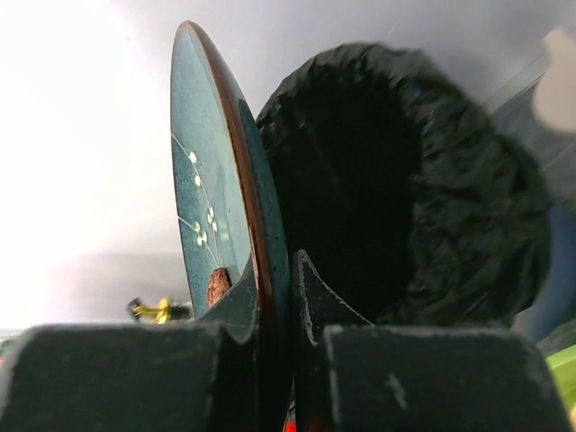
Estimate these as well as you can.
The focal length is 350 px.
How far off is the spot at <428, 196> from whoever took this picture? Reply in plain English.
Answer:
The spot at <428, 196> sits about 159 mm away.
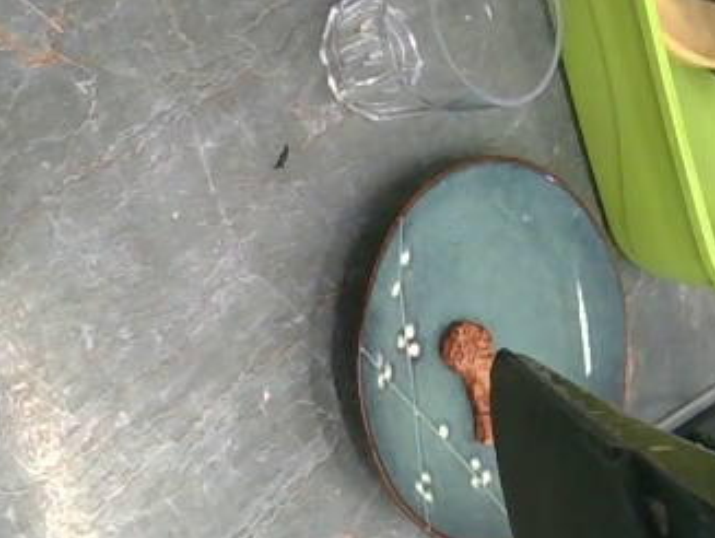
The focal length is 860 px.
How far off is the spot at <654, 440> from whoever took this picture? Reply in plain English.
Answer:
The spot at <654, 440> sits about 106 mm away.
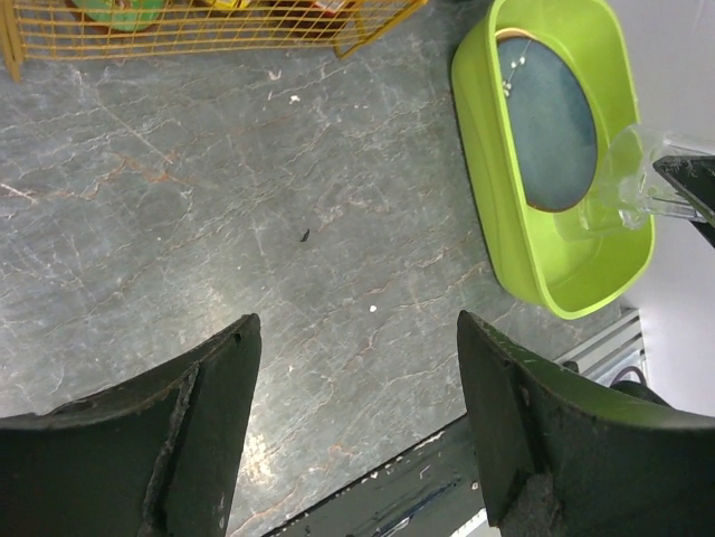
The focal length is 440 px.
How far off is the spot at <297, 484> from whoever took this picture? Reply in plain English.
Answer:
The spot at <297, 484> sits about 375 mm away.
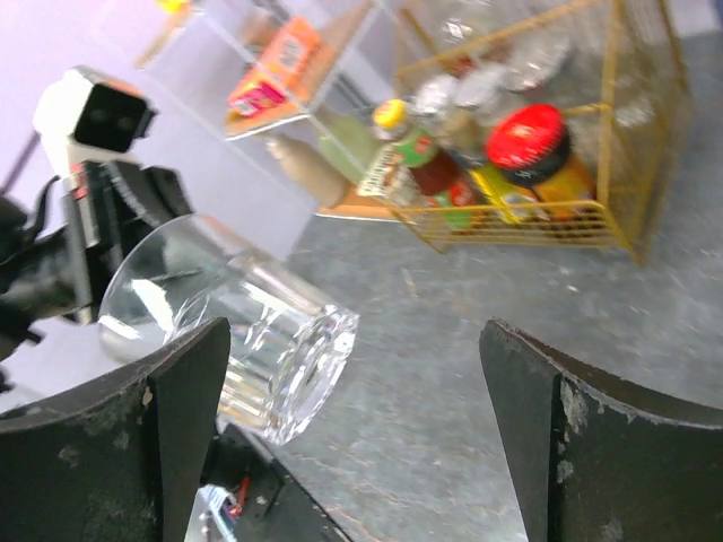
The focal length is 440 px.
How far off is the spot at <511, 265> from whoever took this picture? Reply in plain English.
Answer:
The spot at <511, 265> sits about 533 mm away.
